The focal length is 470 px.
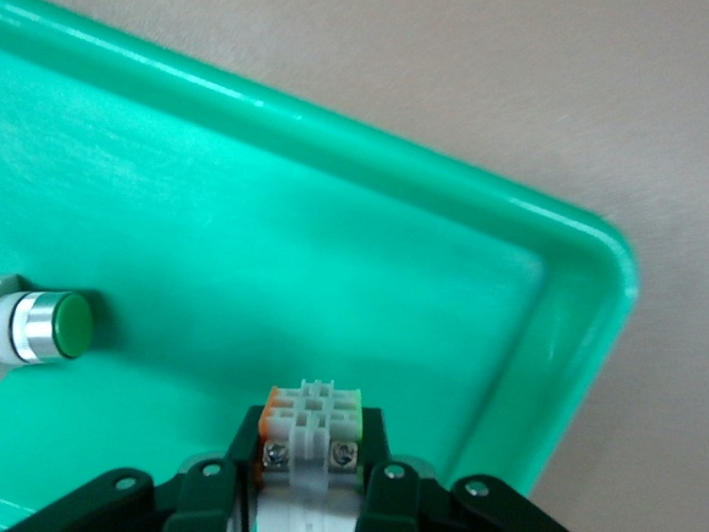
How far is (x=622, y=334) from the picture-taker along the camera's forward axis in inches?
7.98

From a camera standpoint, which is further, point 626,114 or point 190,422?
point 190,422

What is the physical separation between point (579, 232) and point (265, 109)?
114 mm

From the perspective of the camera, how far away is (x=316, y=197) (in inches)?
7.17

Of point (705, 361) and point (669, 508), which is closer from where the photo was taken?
point (705, 361)

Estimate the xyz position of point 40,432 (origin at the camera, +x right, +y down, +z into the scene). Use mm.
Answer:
(-141, 75, 206)

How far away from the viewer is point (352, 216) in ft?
0.605

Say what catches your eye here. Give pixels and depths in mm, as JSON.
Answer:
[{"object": "white-grey green button", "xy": [310, 422], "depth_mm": 135}, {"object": "green tray", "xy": [316, 136], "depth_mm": 159}]

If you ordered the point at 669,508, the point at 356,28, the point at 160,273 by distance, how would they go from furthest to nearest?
the point at 669,508, the point at 160,273, the point at 356,28

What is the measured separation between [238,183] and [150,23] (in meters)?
0.062

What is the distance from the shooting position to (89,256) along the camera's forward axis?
0.611 feet

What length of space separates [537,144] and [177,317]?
6.23 inches

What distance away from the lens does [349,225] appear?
0.608ft

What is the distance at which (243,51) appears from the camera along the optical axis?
168 mm

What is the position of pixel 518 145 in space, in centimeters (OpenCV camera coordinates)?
(6.2, -4.5, 18.0)

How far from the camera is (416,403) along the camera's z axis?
0.207 meters

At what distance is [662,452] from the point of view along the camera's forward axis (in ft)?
0.719
